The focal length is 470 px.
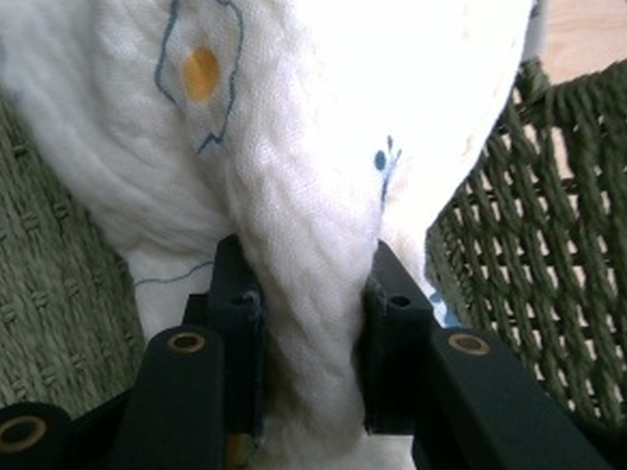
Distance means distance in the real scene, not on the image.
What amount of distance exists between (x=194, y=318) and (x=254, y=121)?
0.035 metres

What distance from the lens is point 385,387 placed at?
81 mm

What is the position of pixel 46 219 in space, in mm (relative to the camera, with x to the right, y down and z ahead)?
(-92, -5, 149)

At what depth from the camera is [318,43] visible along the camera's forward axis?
7.6 cm

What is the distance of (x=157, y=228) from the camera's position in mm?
95

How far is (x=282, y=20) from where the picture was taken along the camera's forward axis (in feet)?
0.240

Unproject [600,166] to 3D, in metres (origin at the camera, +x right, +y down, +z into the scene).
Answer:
(0.091, -0.022, 0.160)

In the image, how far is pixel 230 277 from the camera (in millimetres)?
82

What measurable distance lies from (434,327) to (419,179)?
0.037m

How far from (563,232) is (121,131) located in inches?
6.25

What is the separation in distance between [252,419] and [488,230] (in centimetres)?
15.7

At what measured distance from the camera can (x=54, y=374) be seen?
0.147 metres

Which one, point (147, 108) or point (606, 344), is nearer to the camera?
point (147, 108)

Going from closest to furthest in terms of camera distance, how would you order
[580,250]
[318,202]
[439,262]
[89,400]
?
[318,202] < [89,400] < [580,250] < [439,262]

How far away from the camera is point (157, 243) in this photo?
0.101 metres

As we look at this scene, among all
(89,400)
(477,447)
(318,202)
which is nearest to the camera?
(477,447)

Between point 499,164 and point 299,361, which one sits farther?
point 499,164

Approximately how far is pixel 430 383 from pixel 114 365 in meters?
0.122

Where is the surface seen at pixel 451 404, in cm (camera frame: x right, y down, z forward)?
(1.8, 2.3, 6.5)

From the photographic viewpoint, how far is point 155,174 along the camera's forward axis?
0.089 m

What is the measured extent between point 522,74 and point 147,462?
17.0 cm

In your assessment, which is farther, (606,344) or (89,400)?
(606,344)

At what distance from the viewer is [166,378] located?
0.059 metres
